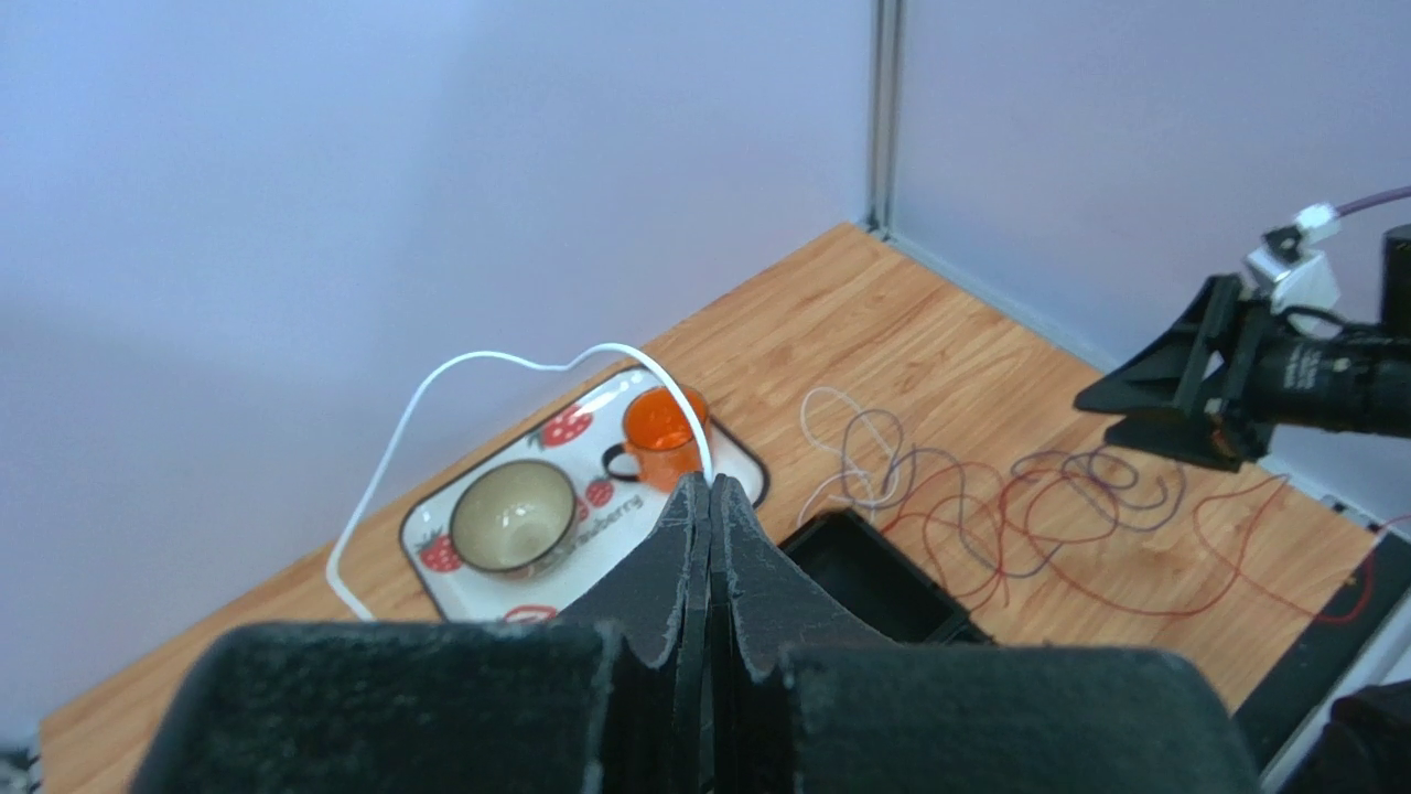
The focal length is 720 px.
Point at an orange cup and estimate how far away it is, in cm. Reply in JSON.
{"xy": [658, 437], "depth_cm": 75.1}
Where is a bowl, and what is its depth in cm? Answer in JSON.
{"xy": [512, 516], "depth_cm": 74.0}
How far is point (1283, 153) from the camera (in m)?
0.61
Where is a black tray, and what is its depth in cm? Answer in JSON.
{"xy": [840, 549], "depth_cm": 70.7}
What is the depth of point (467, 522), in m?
0.72
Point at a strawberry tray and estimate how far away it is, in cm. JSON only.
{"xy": [620, 505], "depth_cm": 78.0}
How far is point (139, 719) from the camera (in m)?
0.69
